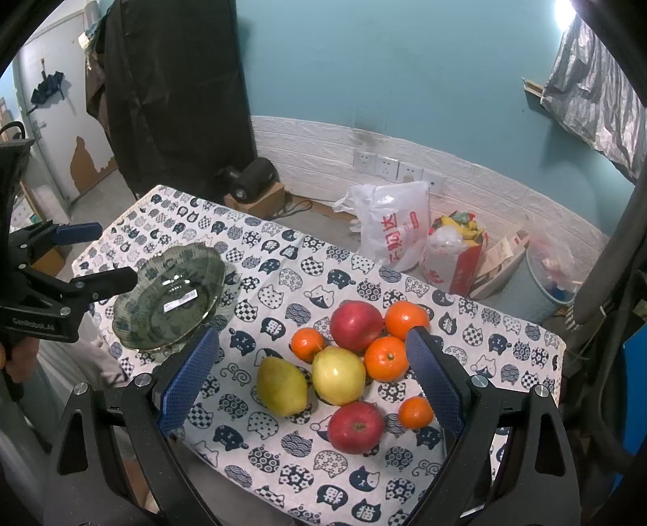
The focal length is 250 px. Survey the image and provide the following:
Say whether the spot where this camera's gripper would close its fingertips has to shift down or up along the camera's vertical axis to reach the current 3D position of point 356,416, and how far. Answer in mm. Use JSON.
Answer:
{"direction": "down", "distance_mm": 141}

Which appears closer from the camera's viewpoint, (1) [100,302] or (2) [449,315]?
(2) [449,315]

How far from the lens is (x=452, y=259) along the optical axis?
2.040 feet

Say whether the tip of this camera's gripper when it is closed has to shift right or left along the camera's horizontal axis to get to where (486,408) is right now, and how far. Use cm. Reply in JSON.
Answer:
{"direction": "right", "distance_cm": 5.4}

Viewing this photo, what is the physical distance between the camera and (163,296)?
43.4 cm

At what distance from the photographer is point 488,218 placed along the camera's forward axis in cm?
69.6

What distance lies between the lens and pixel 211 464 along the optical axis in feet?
0.732

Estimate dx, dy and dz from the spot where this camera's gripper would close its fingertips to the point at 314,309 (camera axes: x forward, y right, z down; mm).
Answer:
(268, 2, 39)

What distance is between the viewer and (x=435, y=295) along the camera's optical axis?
1.242 feet

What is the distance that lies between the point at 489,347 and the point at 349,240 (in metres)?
0.747

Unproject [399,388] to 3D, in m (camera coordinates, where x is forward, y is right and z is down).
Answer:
(0.313, 0.125, 0.182)

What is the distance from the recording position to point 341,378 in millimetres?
275

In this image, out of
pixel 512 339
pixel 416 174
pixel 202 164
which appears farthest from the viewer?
pixel 202 164

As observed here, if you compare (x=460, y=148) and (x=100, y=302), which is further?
(x=460, y=148)

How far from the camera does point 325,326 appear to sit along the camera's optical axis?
379mm

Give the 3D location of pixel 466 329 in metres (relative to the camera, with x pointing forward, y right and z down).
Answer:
(0.339, 0.250, 0.109)

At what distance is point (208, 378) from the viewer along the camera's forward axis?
1.017ft

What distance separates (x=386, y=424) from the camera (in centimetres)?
27.9

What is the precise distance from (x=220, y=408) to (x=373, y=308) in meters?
0.256

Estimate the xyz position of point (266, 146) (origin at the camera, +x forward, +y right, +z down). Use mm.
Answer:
(1046, -211, -529)

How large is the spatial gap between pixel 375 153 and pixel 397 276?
57.5cm

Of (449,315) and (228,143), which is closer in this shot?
(449,315)

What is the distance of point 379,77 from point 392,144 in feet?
0.768

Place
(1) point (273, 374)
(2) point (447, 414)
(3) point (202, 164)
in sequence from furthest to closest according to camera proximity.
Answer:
(3) point (202, 164)
(1) point (273, 374)
(2) point (447, 414)

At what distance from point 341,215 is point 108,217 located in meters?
1.658

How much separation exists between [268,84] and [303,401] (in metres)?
1.041

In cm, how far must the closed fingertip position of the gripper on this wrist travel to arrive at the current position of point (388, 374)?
21.9
